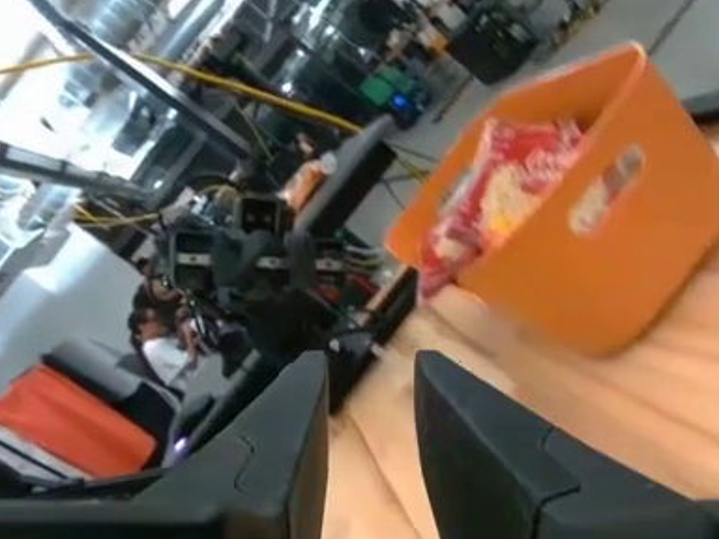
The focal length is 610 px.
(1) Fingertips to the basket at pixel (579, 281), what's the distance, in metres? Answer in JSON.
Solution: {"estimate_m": 0.291}
